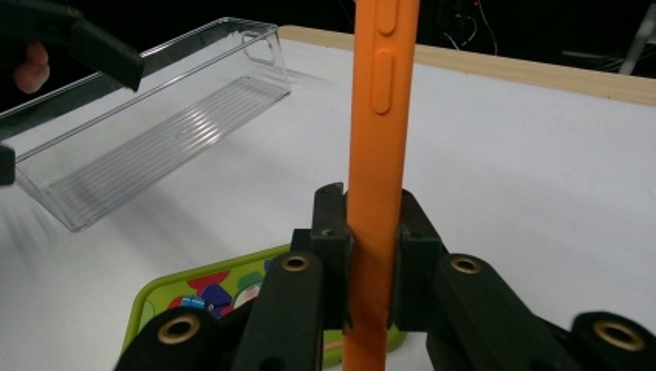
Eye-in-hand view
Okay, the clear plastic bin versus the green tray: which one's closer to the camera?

the green tray

